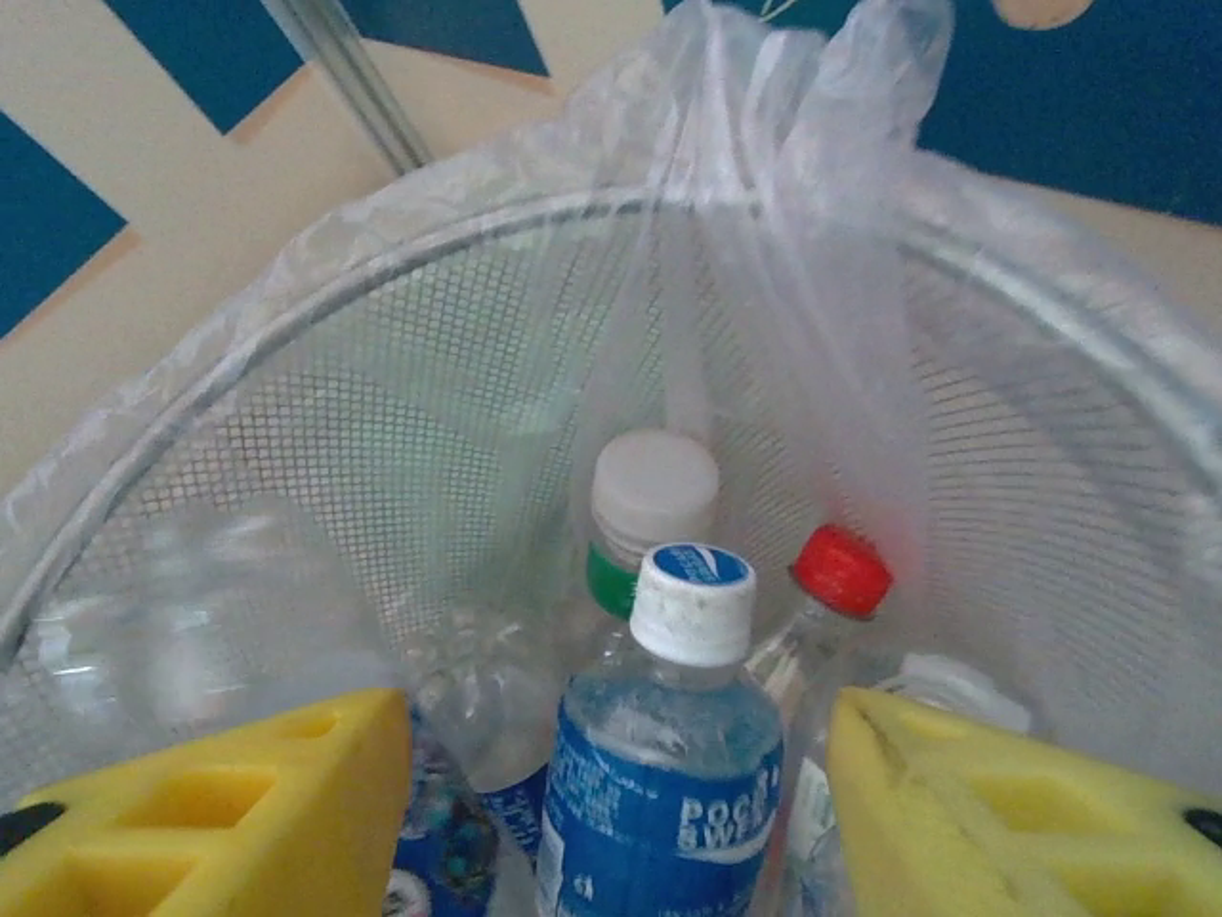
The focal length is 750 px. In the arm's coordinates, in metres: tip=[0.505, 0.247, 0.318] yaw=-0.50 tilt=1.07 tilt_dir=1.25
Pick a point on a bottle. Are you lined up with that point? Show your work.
Bottle: pixel (663, 784)
Where the gripper would land, going straight down: (759, 834)
Error right in the image: about -0.019 m
Error up in the image: about 0.010 m
Image right, in the arm's axes = (cos(yaw), sin(yaw)) = (cos(-0.50), sin(-0.50)) = (0.878, -0.479)
Image up, in the arm's axes = (-sin(yaw), cos(yaw)) = (0.479, 0.878)
Move = error right * image right + error up * image up = -0.019 * (0.878, -0.479) + 0.010 * (0.479, 0.878) = (-0.012, 0.018) m
New position = tip + move = (0.505, 0.247) + (-0.012, 0.018) = (0.493, 0.265) m
Length of the move = sqrt((-0.012)^2 + 0.018^2) = 0.022 m
Lined up (within 0.02 m)? 0.022 >= 0.02, so no
